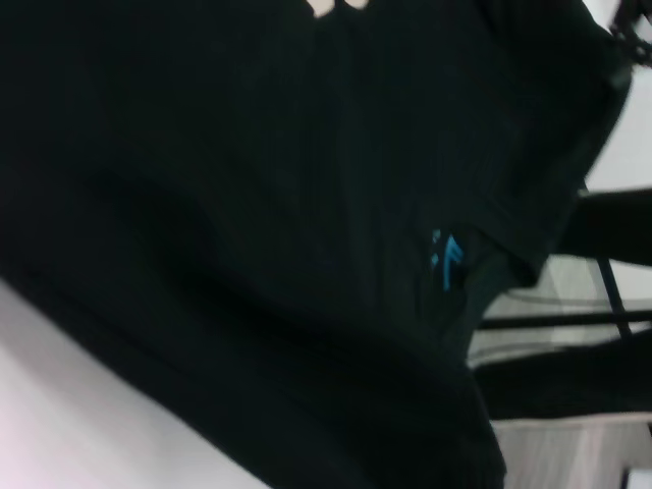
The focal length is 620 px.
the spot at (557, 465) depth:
109.7cm
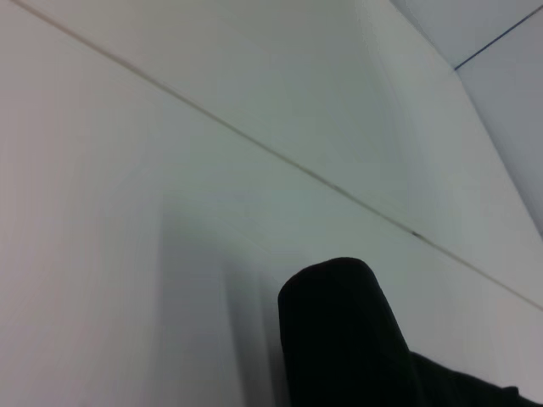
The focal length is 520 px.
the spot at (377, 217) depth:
39.4cm
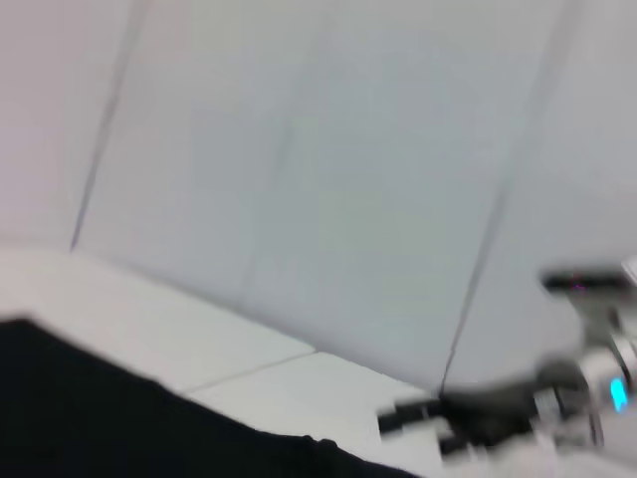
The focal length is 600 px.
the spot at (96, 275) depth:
103.8cm
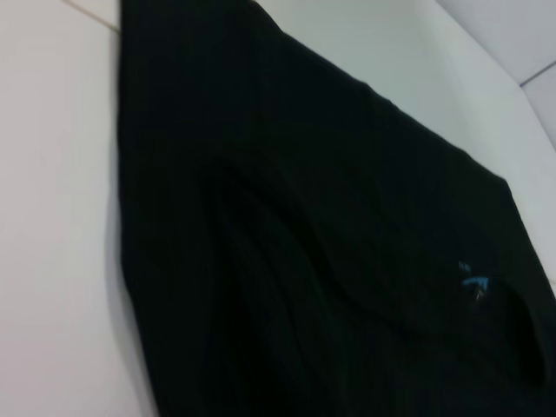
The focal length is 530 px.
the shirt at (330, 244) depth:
32.0cm
